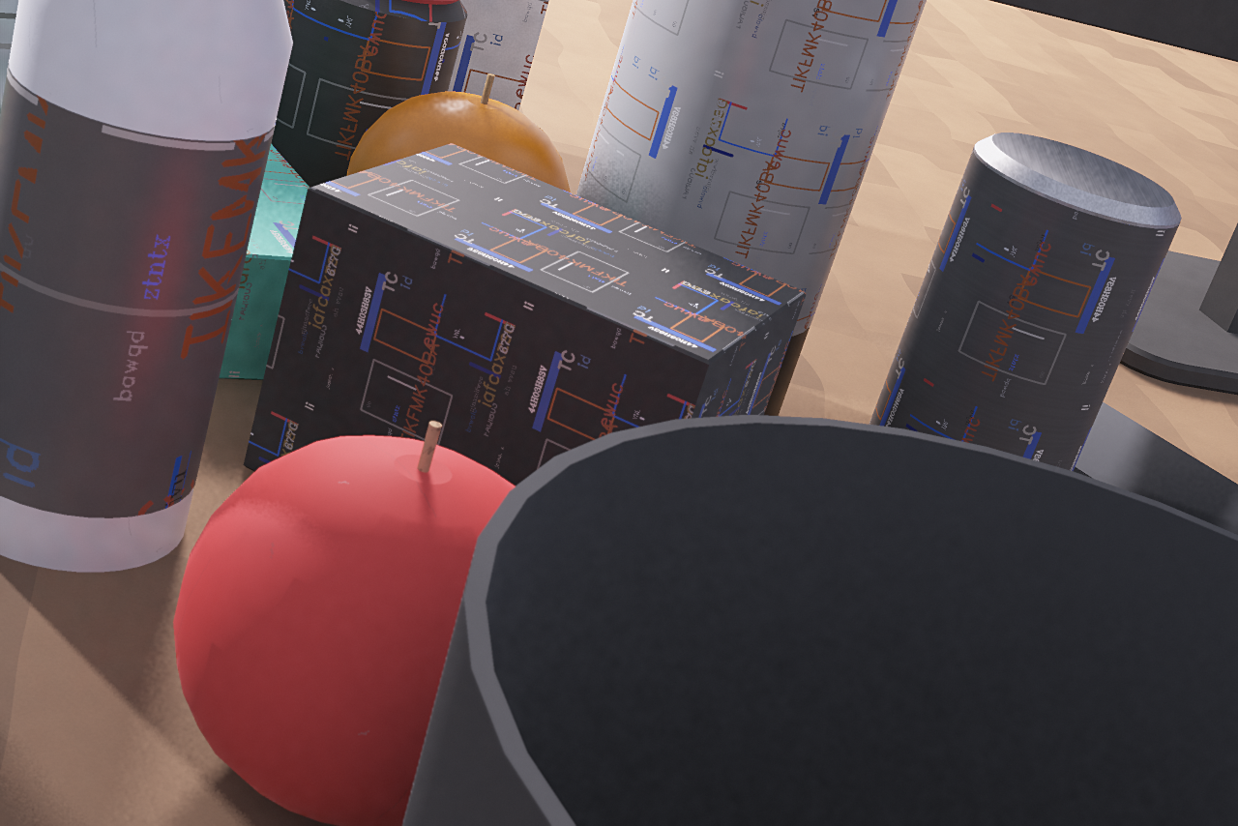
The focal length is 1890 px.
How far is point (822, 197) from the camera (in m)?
0.587
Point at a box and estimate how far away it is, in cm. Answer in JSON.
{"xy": [504, 319], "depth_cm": 46.9}
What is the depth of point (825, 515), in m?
0.357
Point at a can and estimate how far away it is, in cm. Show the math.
Location: (1029, 299)
Endpoints: (927, 268), (1126, 343)
Apparent size = √((1126 - 927)² + (343 - 268)²) = 213 px
Real size ≈ 6.4 cm
Distance from the camera = focal length · real size / apparent size = 1890 · 6.4 / 213 = 56.8 cm
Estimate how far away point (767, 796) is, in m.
0.385
